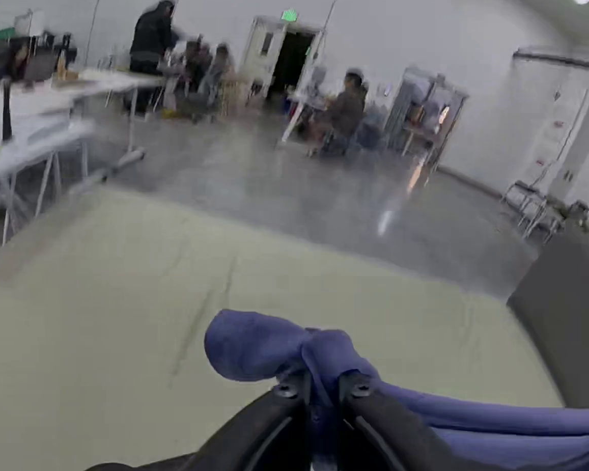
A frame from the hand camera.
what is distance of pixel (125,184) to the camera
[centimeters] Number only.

198.8

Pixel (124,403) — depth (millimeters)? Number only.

430

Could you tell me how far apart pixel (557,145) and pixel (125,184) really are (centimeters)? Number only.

864.6

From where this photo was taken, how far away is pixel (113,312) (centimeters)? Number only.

58.7

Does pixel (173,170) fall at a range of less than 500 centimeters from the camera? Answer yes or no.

Yes

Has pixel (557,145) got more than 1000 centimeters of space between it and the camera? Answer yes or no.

No

